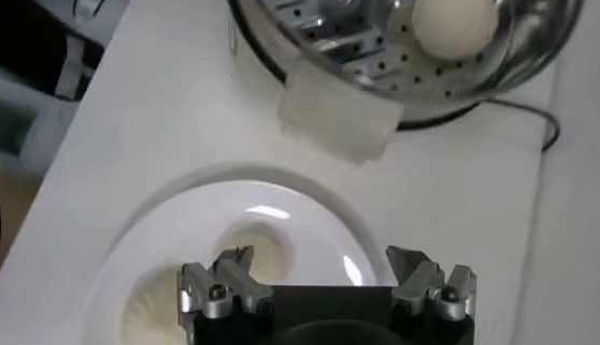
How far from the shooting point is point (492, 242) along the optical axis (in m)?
0.466

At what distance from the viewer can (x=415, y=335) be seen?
5.33 inches

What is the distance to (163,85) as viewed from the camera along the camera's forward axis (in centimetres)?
42.8

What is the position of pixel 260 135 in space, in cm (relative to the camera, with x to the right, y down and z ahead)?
(-4.8, -4.5, 43.7)

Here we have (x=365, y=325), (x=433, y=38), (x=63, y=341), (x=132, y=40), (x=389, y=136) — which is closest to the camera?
(x=365, y=325)

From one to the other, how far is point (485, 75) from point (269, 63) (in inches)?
7.97

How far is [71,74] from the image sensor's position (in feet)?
2.870

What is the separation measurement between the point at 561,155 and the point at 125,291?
59.7cm

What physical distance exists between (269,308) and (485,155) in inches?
17.34

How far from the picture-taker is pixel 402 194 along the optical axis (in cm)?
45.6

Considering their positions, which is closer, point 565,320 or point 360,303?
point 360,303

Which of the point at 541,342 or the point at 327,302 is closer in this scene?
the point at 327,302

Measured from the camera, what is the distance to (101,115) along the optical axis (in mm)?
409

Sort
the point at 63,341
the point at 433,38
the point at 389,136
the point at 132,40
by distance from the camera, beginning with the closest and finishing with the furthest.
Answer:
1. the point at 389,136
2. the point at 433,38
3. the point at 63,341
4. the point at 132,40

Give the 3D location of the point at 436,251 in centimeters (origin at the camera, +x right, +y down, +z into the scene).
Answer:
(17.4, 10.1, 45.0)

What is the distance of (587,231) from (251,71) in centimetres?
51.5

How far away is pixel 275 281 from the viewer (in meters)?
0.407

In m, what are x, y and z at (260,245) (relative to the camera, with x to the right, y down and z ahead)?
(-0.045, 0.084, 0.409)

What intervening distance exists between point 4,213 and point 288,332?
127.3 centimetres

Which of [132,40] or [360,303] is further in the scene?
[132,40]

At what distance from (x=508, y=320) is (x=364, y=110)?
0.382m

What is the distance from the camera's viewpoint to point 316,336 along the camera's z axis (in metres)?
0.131

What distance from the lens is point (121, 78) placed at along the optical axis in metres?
0.420
